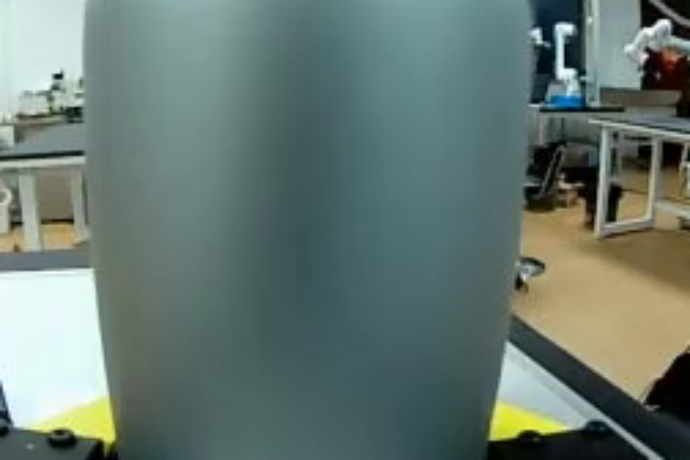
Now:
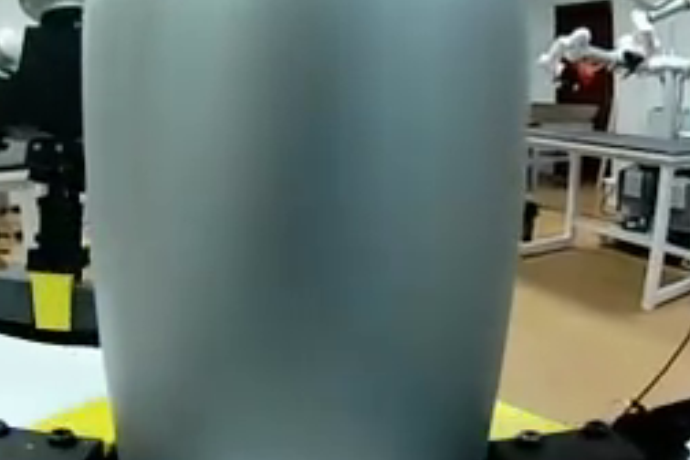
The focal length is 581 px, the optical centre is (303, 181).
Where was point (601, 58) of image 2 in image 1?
[682, 48]
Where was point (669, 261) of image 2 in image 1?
out of view
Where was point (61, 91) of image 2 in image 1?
hidden
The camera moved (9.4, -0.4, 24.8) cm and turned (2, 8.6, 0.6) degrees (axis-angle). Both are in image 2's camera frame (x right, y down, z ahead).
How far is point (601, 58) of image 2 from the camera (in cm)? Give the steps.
In image 1: (682, 48)
Lens distortion: too large to triangulate
Depth by eye ≈ 322.7 cm
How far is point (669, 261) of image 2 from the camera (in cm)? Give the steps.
In image 1: out of view, so can't triangulate
Depth by eye ≈ 297.0 cm
